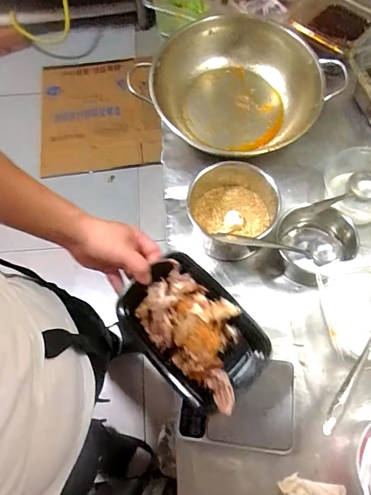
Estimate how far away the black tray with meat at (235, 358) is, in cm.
56.0
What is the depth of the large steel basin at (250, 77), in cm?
80.2
